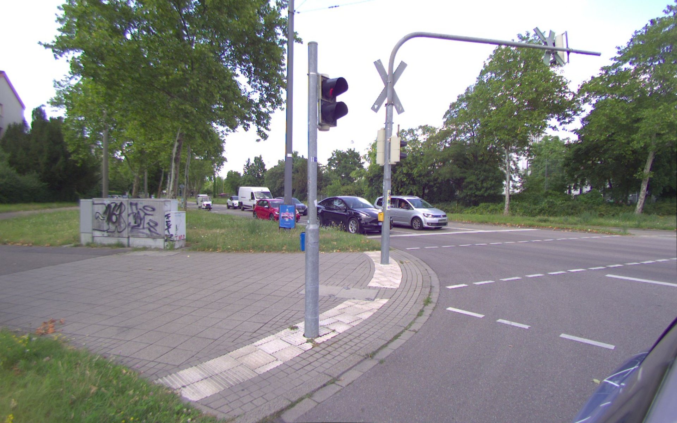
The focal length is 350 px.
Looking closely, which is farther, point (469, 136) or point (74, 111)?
point (469, 136)

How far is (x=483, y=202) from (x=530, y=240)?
22505 millimetres

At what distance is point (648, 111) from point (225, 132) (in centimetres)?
3082

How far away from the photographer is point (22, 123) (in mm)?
41392

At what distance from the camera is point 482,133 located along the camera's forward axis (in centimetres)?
3111

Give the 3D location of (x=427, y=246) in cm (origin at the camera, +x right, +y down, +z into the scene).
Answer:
(296, 119, 1108)

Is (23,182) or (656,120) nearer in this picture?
(656,120)

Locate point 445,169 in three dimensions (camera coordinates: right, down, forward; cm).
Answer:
(1091, -358, 3408)

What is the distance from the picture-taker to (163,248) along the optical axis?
10365 mm

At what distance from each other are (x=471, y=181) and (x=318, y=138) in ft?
115

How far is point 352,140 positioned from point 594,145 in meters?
24.1

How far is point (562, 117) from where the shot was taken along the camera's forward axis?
89.8 ft

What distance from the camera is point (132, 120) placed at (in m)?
13.2

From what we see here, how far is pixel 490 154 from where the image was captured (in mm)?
36956

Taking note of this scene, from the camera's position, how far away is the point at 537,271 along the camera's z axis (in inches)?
288

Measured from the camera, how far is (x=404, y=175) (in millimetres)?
39645

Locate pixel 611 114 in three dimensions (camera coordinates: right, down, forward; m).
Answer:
(19.26, -6.24, 24.26)

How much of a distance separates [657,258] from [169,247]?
1326 cm

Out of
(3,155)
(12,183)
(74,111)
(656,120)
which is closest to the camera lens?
(74,111)

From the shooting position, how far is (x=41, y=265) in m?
7.71

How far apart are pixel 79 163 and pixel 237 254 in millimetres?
41315

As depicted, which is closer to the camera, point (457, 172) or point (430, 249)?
point (430, 249)

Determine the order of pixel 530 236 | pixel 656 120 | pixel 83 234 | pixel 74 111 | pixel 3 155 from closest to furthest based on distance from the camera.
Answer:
pixel 83 234
pixel 530 236
pixel 74 111
pixel 656 120
pixel 3 155
